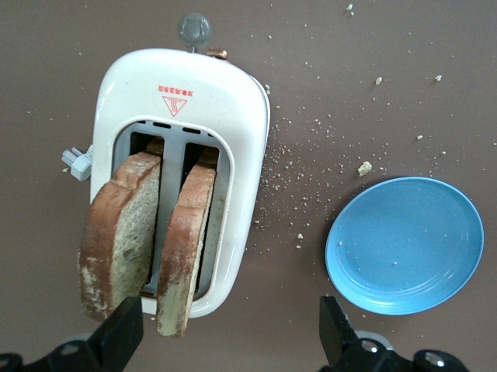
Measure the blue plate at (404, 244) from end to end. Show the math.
Actual size ≈ 19.6 cm
Edges: (332, 281), (475, 210)
Size in the image = sqrt((475 - 332)^2 + (281 - 210)^2) = 160 px
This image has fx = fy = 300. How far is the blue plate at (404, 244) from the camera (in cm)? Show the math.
Distance = focal length * actual size / size in the image = 300 * 19.6 / 160 = 36.8 cm
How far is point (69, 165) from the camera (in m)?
0.378
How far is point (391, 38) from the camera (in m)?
0.335
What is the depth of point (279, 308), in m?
0.447
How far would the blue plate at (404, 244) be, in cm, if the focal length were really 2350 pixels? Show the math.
Distance = focal length * actual size / size in the image = 2350 * 19.6 / 160 = 287.9 cm
